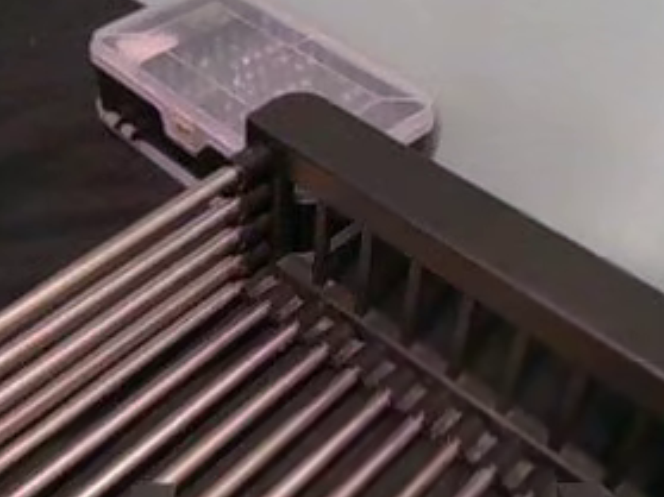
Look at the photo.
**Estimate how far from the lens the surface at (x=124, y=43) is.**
459 mm

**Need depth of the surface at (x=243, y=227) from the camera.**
374 mm

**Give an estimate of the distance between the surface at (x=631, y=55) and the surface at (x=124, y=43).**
241 mm

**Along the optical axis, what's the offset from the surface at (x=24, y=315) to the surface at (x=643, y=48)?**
53 mm

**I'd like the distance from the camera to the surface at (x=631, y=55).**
358 mm

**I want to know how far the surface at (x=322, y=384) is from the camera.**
373 mm

